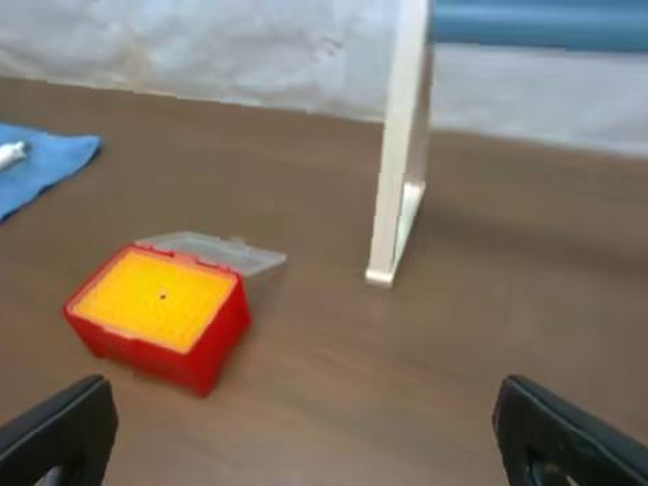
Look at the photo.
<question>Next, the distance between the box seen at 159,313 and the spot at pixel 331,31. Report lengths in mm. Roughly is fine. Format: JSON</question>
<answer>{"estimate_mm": 480}</answer>
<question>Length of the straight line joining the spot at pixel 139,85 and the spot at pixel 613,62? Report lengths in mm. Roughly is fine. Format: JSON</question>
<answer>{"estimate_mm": 739}</answer>
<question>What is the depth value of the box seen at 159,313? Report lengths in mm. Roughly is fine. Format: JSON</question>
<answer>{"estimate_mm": 337}</answer>
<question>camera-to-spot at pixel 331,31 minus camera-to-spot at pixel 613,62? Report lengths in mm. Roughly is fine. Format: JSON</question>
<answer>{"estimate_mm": 89}</answer>
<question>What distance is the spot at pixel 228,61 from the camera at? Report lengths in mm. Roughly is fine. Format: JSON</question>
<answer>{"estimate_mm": 713}</answer>
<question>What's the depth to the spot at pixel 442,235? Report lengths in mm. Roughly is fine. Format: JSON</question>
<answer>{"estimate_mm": 480}</answer>
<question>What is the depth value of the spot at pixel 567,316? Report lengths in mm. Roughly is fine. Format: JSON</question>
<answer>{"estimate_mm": 395}</answer>
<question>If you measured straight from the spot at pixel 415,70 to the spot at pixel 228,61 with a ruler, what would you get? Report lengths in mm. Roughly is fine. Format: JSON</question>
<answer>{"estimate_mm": 474}</answer>
